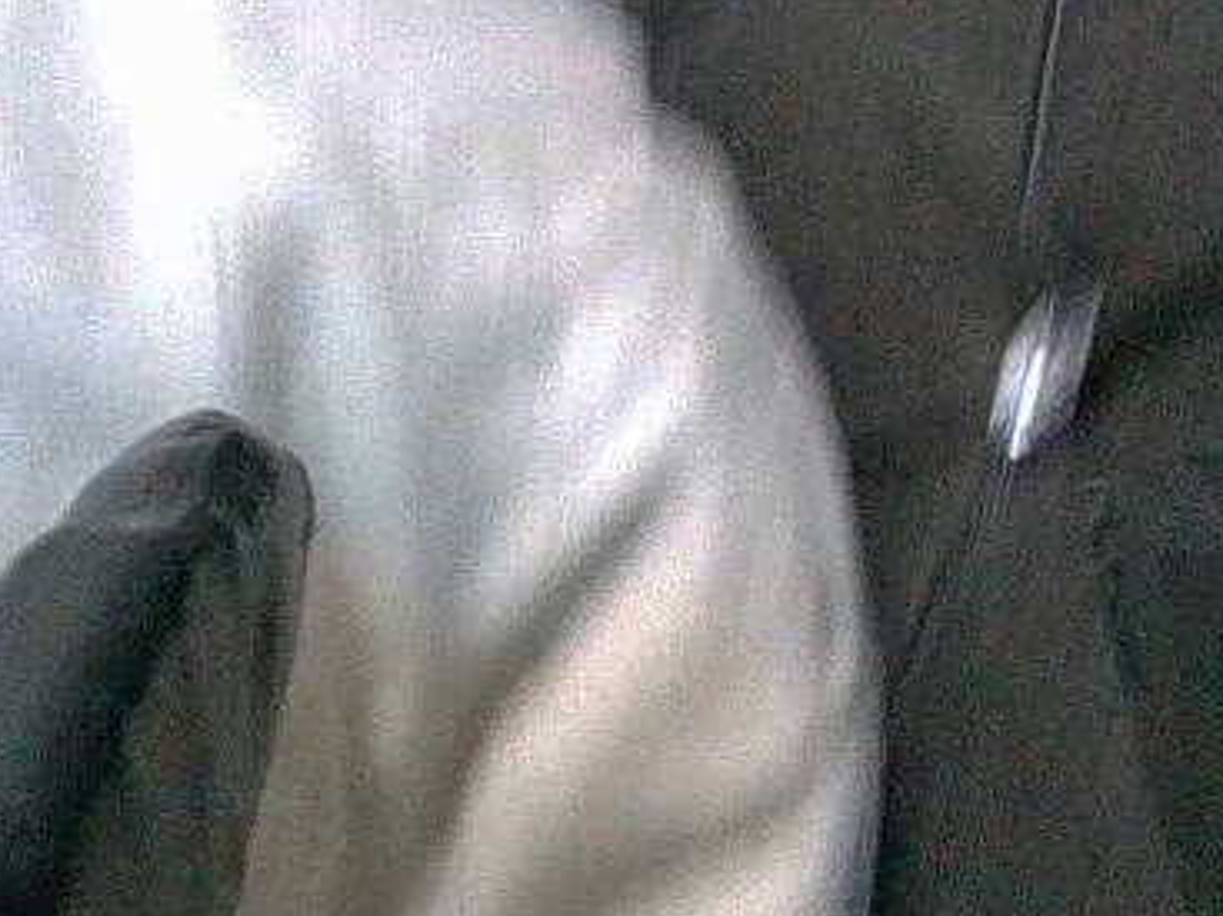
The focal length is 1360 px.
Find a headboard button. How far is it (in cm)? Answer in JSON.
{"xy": [1038, 368], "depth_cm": 20.1}
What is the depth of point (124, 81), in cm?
13.9
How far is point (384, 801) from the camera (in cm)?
13.0
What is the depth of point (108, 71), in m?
0.139
